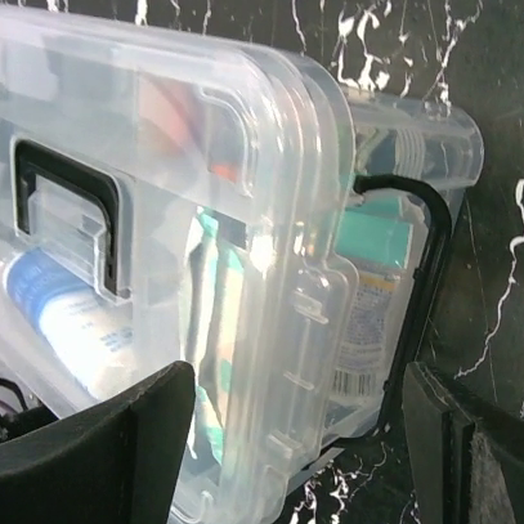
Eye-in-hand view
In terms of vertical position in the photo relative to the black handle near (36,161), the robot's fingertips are further down.
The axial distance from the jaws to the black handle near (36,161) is 9 cm.
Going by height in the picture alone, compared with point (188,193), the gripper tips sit lower.
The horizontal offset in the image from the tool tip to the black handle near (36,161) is 10 cm left.
